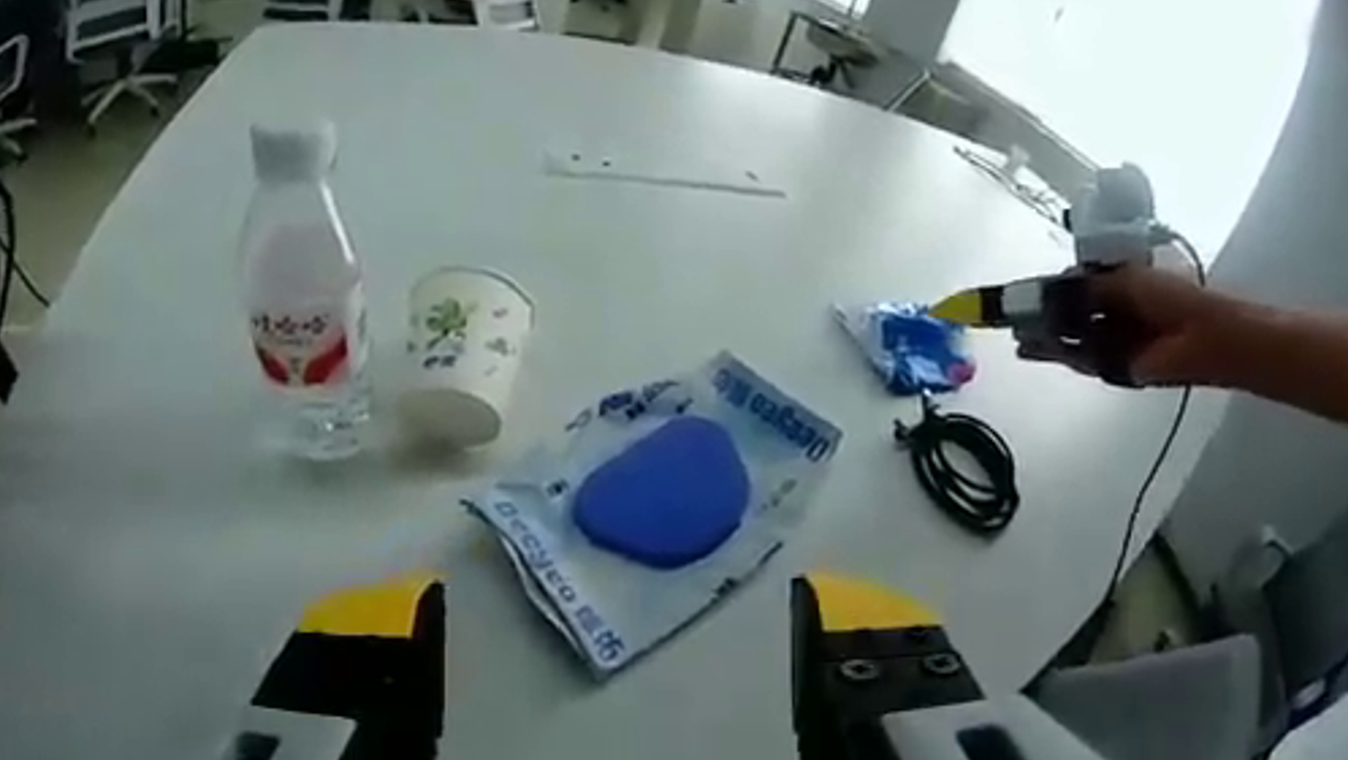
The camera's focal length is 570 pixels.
The estimate for the length of the paper cup near (473,313) is 9.2 cm.
The paper cup near (473,313) has a width of 5.7 cm.
The real-world distance between the small blue tissue packet near (676,481) and the paper cup near (473,313) is approximately 13.9 cm.
